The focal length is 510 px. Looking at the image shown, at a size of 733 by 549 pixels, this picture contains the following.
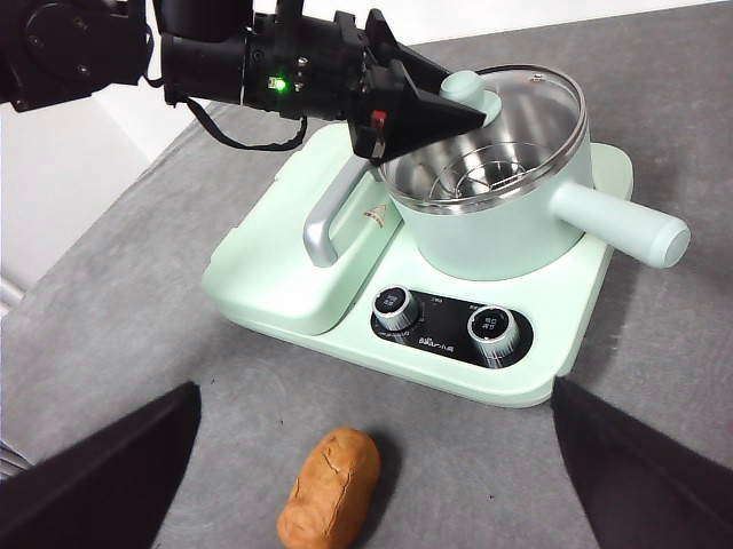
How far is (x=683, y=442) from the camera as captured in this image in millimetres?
334

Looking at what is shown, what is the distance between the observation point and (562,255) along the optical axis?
39.4 centimetres

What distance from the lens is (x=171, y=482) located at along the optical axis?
10.8cm

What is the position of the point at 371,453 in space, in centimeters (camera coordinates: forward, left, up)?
(38.5, 0.3, -13.5)

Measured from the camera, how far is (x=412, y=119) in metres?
0.343

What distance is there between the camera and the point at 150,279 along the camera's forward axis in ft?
2.321

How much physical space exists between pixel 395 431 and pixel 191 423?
0.320 meters

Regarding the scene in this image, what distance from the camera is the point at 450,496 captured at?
37.0 centimetres

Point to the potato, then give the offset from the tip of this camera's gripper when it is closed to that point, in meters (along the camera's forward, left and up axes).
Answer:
(330,488), offset (0.236, 0.032, -0.120)

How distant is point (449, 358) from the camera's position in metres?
0.379

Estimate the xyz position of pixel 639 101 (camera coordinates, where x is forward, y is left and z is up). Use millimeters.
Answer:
(551, -280, 183)

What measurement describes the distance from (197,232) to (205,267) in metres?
0.087

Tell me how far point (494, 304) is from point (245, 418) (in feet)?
0.854

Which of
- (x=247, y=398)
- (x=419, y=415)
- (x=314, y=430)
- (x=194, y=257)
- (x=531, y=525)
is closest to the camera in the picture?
(x=531, y=525)

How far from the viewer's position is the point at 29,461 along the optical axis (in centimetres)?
57.0

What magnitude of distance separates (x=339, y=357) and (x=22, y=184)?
4.521 ft

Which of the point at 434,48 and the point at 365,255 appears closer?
the point at 365,255

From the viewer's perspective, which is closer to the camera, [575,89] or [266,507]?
[575,89]
